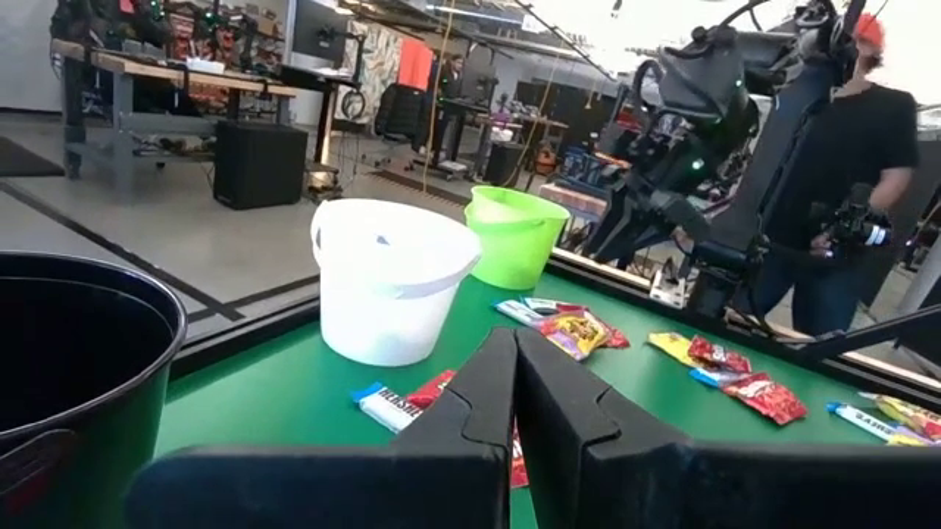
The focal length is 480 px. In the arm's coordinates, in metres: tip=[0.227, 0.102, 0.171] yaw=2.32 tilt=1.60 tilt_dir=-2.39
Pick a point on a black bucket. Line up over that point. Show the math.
Black bucket: pixel (93, 321)
Spot straight below the gripper: below the picture
Gap right in the picture ≈ -0.193 m
Gap up in the picture ≈ 0.125 m
Picture right, in the arm's axes = (cos(yaw), sin(yaw)) = (cos(2.32), sin(2.32)) = (-0.681, 0.732)
Picture up, in the arm's axes = (-sin(yaw), cos(yaw)) = (-0.732, -0.681)
Move = gap right × picture right + gap up × picture up = -0.193 × (-0.681, 0.732) + 0.125 × (-0.732, -0.681) = (0.040, -0.226) m
Target = tip + move = (0.227, 0.102) + (0.040, -0.226) = (0.267, -0.124) m
Length of the move = √(0.040² + (-0.226)²) = 0.230 m
Lined up already (within 0.02 m)? 0.230 ≥ 0.02, so no
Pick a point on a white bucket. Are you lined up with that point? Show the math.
White bucket: pixel (409, 269)
Spot straight below the gripper: below the picture
Gap right in the picture ≈ -0.046 m
Gap up in the picture ≈ 0.260 m
Picture right, in the arm's axes = (cos(yaw), sin(yaw)) = (cos(2.32), sin(2.32)) = (-0.681, 0.732)
Picture up, in the arm's axes = (-sin(yaw), cos(yaw)) = (-0.732, -0.681)
Move = gap right × picture right + gap up × picture up = -0.046 × (-0.681, 0.732) + 0.260 × (-0.732, -0.681) = (-0.159, -0.211) m
Target = tip + move = (0.227, 0.102) + (-0.159, -0.211) = (0.068, -0.109) m
Length of the move = √((-0.159)² + (-0.211)²) = 0.264 m
Lined up (within 0.02 m)? 0.264 ≥ 0.02, so no
